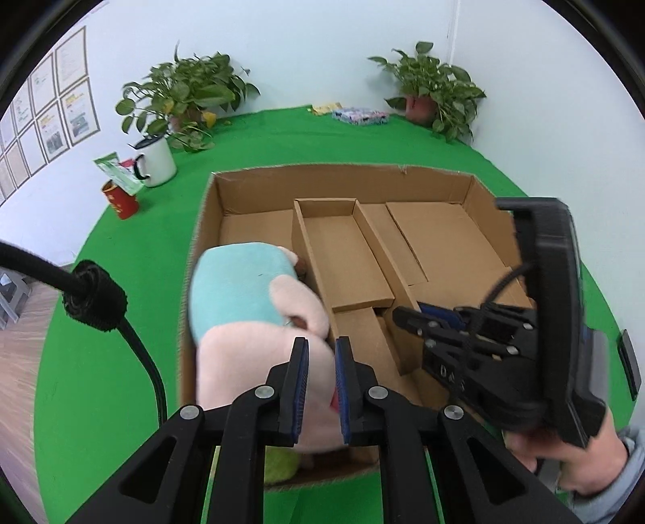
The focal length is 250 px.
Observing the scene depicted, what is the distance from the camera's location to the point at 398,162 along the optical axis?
53.1 centimetres

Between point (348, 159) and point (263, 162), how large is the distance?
0.191 metres

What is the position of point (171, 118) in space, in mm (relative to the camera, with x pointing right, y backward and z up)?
(-483, -554, 517)

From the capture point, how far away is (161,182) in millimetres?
448

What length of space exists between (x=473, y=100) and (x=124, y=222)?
116.2 centimetres

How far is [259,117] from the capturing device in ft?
2.465

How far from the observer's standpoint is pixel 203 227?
0.240 metres

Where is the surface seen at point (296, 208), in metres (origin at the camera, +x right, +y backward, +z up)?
(-0.029, -0.261, 0.078)

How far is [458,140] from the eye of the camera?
2.534 feet

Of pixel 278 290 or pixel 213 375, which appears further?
pixel 278 290

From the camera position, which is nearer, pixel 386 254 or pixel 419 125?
pixel 386 254

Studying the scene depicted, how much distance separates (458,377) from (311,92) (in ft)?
3.566

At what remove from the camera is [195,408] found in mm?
65

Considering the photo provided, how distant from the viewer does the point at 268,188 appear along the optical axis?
1.092 feet

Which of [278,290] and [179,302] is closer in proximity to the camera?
[278,290]

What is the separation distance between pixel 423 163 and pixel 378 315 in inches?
19.37

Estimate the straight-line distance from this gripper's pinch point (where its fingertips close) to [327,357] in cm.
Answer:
2.2

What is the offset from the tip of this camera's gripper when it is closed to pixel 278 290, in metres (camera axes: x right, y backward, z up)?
(-0.029, -0.029, 0.028)

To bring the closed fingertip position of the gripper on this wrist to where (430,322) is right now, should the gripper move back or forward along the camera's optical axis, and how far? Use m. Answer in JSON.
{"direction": "forward", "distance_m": 0.034}

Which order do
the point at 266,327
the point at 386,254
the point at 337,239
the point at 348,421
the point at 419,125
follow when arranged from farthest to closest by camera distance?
the point at 419,125 > the point at 337,239 > the point at 386,254 > the point at 266,327 > the point at 348,421

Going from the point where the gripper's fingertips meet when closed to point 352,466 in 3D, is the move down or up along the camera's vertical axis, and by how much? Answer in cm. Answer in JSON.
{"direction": "down", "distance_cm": 9.5}

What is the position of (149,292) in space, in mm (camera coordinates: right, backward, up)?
(-234, -275, -17)

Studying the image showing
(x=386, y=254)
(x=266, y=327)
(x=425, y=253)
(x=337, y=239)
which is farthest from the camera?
(x=425, y=253)

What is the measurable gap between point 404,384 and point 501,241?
303mm

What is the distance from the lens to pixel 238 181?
31.3 cm

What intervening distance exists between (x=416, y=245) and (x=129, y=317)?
408mm

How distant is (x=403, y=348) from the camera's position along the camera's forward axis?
21.2cm
